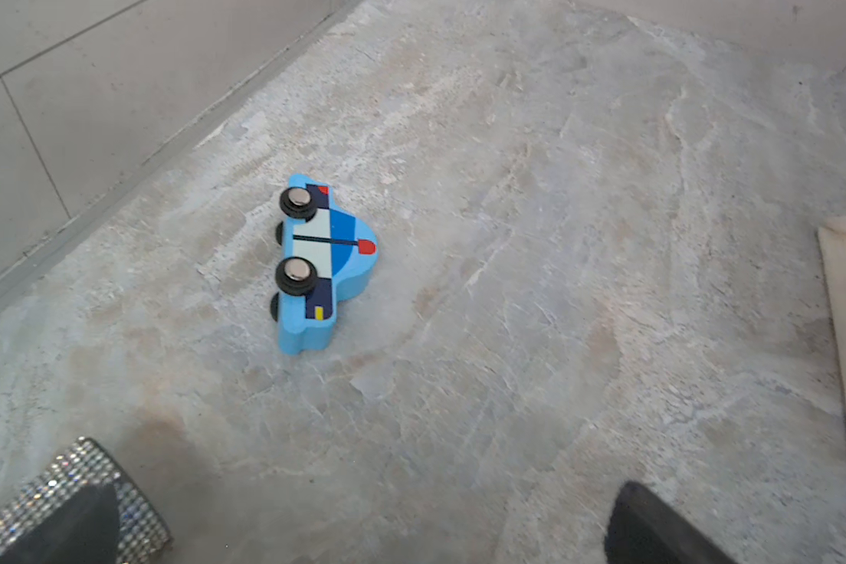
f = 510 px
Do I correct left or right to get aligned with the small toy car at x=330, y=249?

Left.

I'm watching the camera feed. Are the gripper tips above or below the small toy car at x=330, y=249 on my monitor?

In the picture, the gripper tips are below the small toy car at x=330, y=249.

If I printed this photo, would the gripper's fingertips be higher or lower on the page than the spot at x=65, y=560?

In the photo, the gripper's fingertips appear higher than the spot at x=65, y=560.

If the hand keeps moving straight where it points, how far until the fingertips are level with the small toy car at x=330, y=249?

12 cm from the fingertips.

